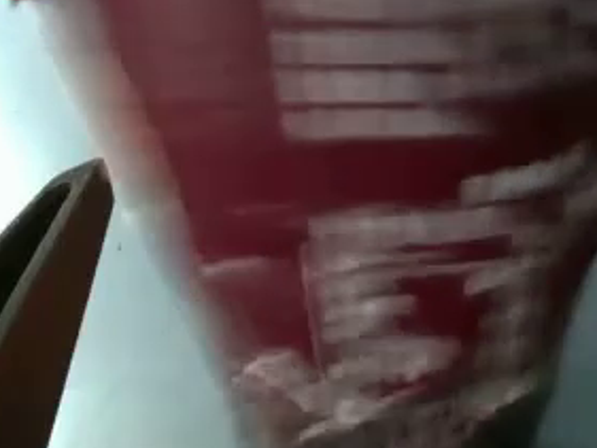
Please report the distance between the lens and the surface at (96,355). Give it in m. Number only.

0.256

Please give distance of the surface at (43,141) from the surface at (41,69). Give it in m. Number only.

0.061

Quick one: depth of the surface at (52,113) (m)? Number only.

0.350

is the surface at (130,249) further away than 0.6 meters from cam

no

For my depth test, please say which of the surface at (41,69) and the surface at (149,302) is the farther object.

surface at (41,69)

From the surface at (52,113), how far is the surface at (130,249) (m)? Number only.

0.107

